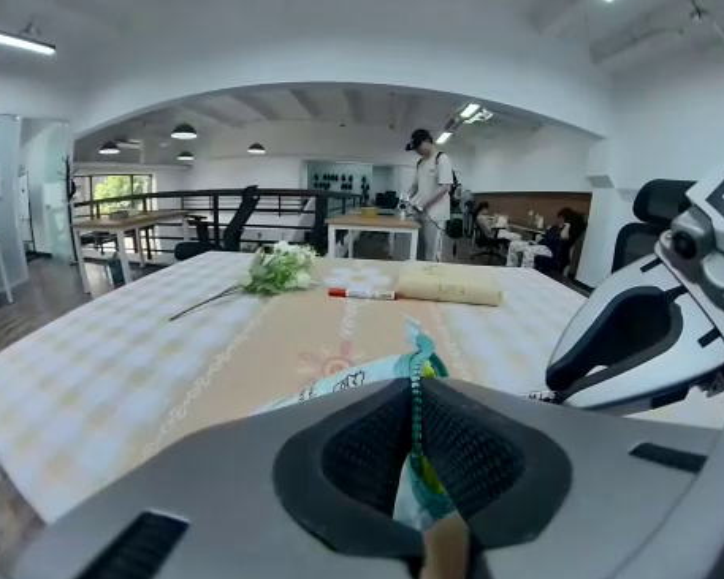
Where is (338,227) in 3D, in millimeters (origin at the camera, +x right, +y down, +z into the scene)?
(-223, -559, 2127)

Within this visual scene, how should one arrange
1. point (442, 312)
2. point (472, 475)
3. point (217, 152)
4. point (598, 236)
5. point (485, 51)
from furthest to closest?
point (217, 152) → point (598, 236) → point (485, 51) → point (442, 312) → point (472, 475)

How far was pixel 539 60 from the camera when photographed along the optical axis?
1712mm

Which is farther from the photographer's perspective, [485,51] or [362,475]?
[485,51]

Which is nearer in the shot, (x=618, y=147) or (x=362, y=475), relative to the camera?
(x=362, y=475)

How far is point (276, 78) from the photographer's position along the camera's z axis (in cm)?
216.3

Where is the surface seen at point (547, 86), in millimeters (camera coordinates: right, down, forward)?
(2264, -2624, 1834)

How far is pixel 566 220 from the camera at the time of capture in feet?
8.558

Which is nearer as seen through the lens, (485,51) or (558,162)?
(485,51)

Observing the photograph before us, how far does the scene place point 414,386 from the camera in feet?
0.343

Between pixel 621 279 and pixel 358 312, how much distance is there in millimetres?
391

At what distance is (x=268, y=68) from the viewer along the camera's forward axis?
211.6cm

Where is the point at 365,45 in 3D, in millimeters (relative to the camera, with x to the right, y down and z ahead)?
(-105, -2738, 1941)

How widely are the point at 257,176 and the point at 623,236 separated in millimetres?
5670

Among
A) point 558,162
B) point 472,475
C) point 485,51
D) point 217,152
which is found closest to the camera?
point 472,475

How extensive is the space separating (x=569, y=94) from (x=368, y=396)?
162.50 inches

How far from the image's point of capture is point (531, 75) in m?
1.818

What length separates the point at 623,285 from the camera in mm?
104

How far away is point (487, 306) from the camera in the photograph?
0.463 meters

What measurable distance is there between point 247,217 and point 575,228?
14.138ft

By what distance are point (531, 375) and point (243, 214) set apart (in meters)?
2.691

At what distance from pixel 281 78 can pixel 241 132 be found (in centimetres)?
286.9

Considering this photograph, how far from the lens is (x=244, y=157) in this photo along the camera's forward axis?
14.927 feet
